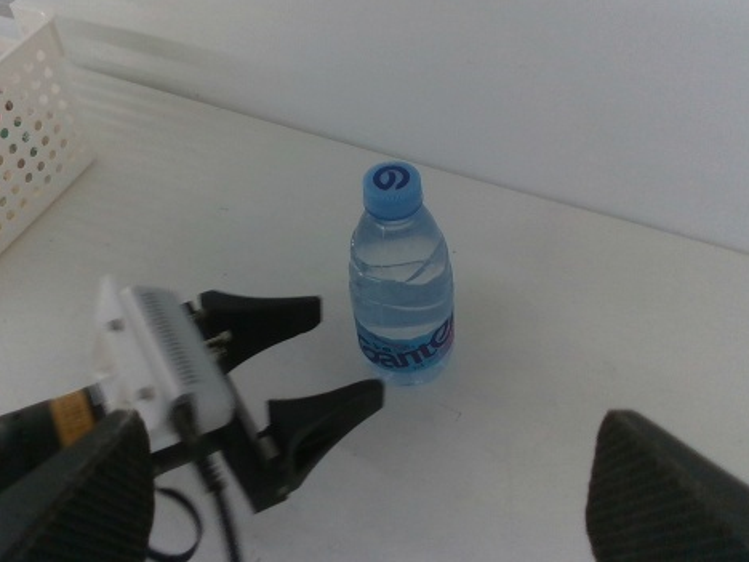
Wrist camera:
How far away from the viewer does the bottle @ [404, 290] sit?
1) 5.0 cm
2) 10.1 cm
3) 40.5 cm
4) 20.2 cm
3) 40.5 cm

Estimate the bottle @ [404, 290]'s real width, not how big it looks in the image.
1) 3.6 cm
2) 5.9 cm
2) 5.9 cm

